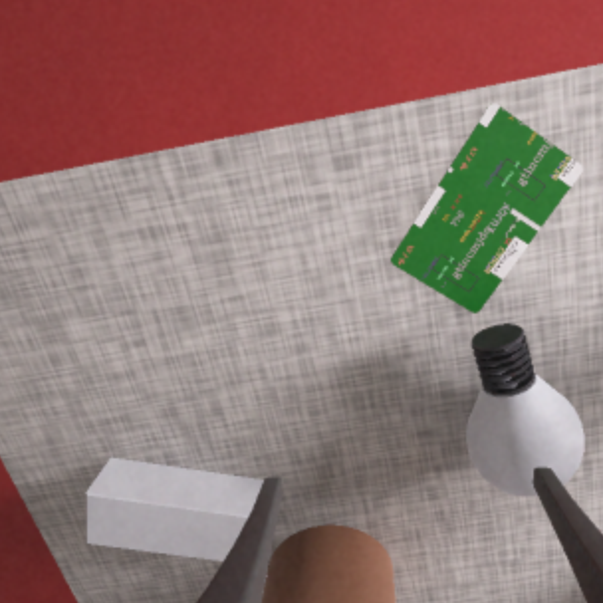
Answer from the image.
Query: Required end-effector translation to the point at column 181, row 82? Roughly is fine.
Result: 4 inches left, 5 inches up, 5 inches forward.
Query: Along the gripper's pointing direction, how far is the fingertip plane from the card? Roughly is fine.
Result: 5 inches.
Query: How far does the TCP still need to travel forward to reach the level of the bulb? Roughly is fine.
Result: 3 inches.
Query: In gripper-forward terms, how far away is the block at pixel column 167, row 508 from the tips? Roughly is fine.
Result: 4 inches.
